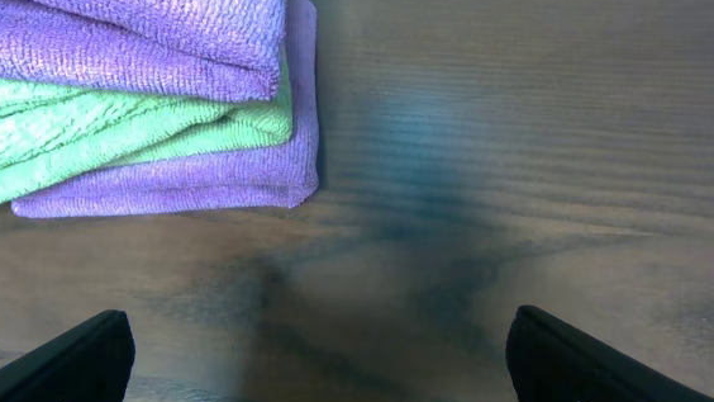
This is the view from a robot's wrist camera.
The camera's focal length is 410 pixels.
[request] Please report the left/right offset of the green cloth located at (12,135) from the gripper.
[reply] 11.0 cm left.
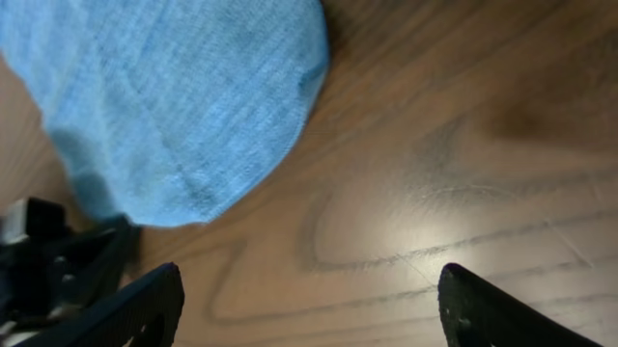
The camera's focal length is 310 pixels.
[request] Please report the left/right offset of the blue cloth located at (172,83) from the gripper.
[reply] 8.9 cm left.
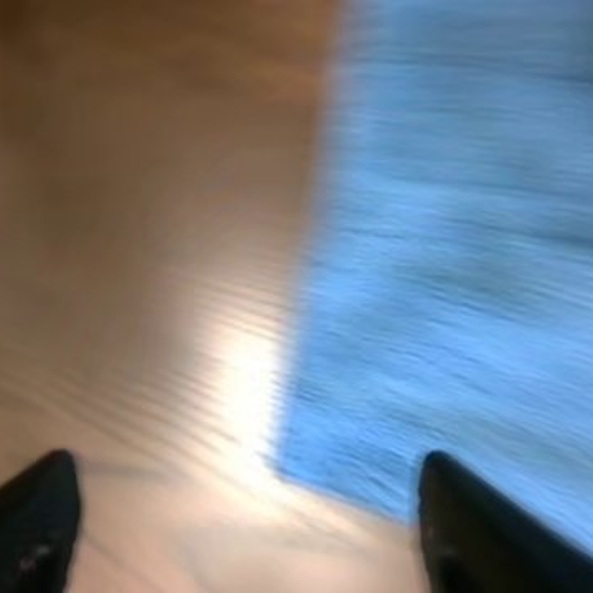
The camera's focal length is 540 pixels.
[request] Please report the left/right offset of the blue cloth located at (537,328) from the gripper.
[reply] 10.5 cm right.
